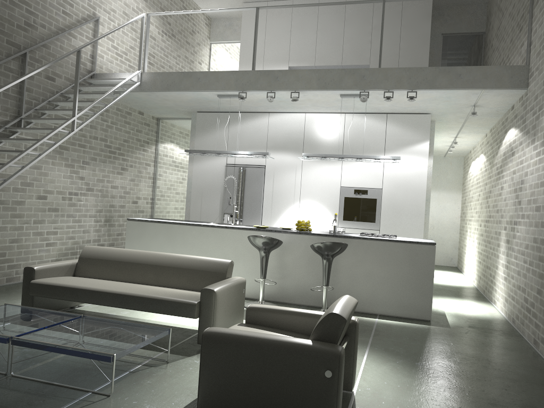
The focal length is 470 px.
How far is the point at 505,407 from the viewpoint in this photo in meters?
3.29

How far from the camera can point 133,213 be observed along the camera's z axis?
919 centimetres

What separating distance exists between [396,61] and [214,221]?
5109 millimetres

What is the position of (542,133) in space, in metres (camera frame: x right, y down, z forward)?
(2.97, -0.78, 5.17)

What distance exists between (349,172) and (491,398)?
198 inches

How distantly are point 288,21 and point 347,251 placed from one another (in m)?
6.57

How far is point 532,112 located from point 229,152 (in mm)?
4150

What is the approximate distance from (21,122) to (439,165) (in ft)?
34.2

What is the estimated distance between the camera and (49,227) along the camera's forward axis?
7072 mm

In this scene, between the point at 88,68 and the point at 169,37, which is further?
the point at 169,37

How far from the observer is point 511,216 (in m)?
6.46

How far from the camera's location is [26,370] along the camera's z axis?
3.39 metres

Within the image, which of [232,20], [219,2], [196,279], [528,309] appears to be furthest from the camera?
[232,20]

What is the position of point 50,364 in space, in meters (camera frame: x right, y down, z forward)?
(-1.67, 1.20, 3.54)

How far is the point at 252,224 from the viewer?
27.8 feet

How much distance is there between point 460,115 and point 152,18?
6.16 metres

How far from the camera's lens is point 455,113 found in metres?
7.62

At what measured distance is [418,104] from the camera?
721 cm

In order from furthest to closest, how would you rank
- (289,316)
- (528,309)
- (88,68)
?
(88,68)
(528,309)
(289,316)

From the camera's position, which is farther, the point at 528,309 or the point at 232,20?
the point at 232,20

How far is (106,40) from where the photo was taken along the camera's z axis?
26.5ft

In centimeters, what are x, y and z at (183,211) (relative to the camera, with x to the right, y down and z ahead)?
(-182, 15, 963)

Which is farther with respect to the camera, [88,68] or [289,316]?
[88,68]
